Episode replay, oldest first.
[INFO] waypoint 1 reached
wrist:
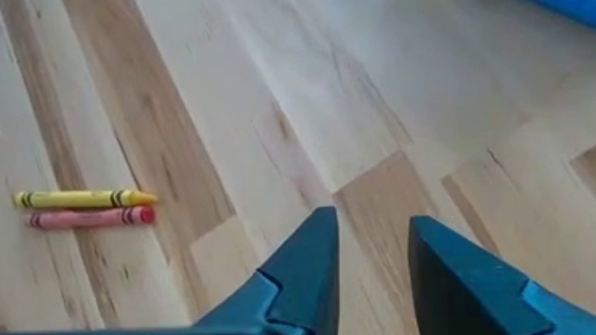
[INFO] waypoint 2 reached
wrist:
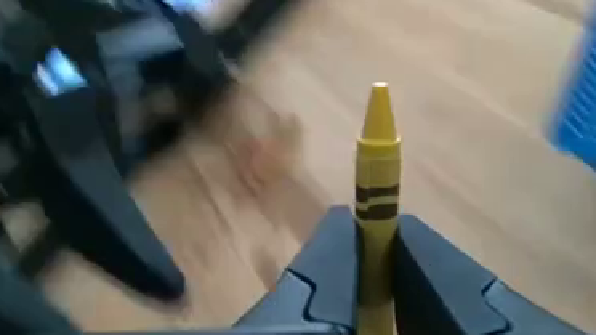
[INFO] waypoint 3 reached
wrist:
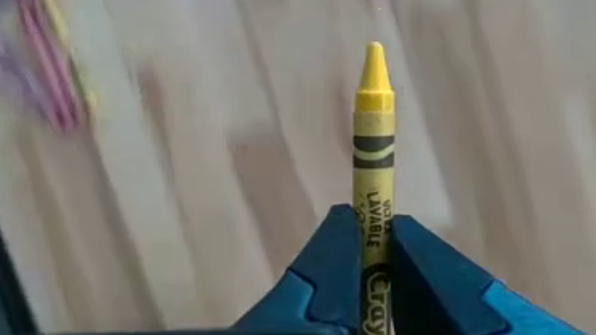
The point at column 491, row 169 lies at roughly 33.6cm from the camera.
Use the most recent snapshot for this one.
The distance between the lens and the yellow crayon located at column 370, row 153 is 9.7cm.
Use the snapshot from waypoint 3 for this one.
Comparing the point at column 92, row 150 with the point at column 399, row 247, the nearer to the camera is the point at column 399, row 247.
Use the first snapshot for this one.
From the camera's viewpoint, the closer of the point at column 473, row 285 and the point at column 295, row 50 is the point at column 473, row 285.
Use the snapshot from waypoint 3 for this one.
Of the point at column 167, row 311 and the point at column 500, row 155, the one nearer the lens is the point at column 500, row 155.
